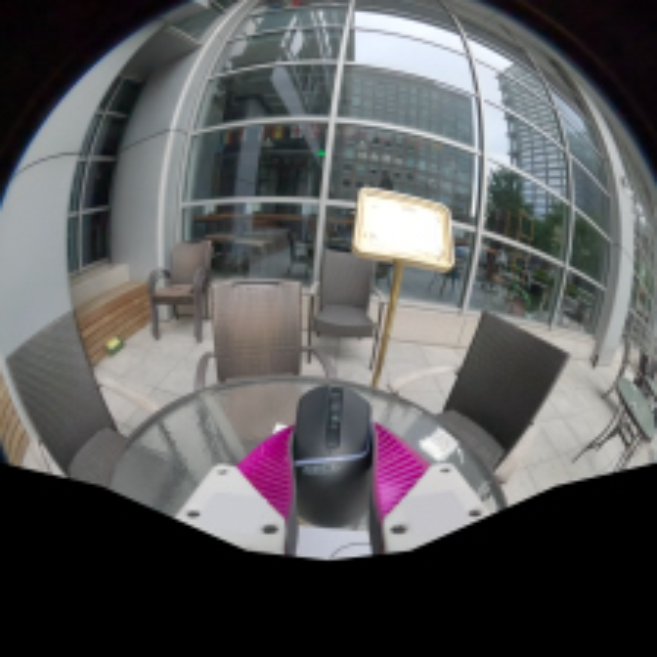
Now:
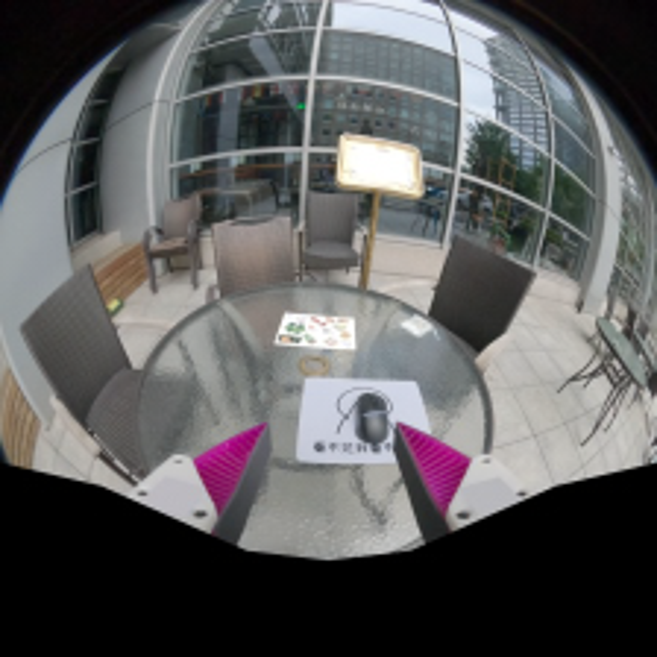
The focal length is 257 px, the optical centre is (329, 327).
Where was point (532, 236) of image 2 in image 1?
[549, 291]
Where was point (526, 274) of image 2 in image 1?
[559, 355]
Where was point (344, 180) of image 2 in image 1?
[363, 246]
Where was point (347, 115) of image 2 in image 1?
[367, 166]
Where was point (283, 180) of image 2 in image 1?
[300, 231]
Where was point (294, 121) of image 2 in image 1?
[315, 169]
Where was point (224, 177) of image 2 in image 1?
[240, 223]
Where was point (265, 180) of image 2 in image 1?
[282, 229]
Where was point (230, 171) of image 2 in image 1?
[246, 218]
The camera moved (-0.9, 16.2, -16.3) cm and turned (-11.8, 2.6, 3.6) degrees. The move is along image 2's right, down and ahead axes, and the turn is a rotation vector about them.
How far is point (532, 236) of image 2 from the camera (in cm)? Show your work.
In image 1: (549, 291)
Lens distortion: too large to triangulate
Depth by eye ≈ 276.6 cm
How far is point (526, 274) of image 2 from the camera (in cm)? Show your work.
In image 1: (559, 355)
Lens distortion: too large to triangulate
Depth by eye ≈ 93.4 cm
